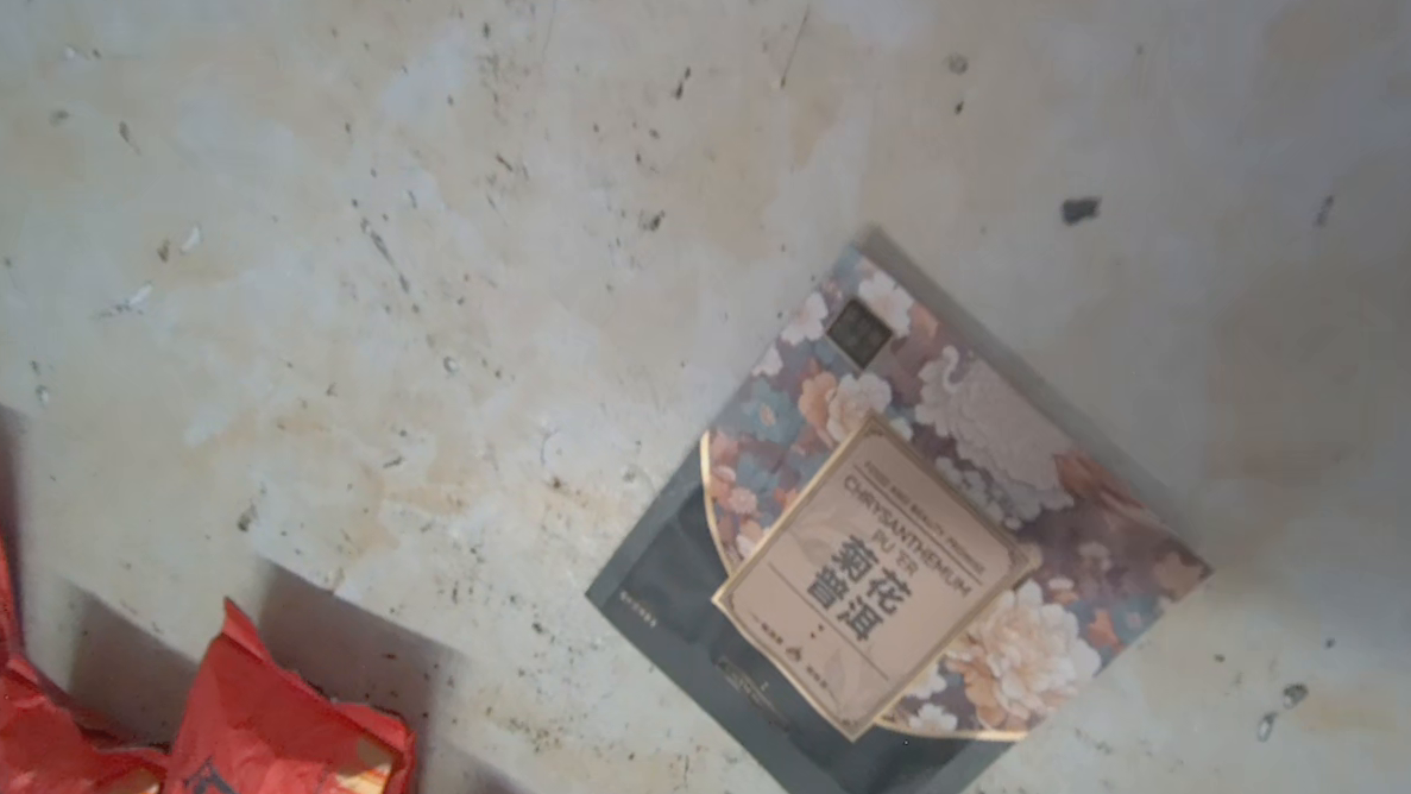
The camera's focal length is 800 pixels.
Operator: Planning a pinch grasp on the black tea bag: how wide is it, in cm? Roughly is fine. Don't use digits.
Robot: nine centimetres
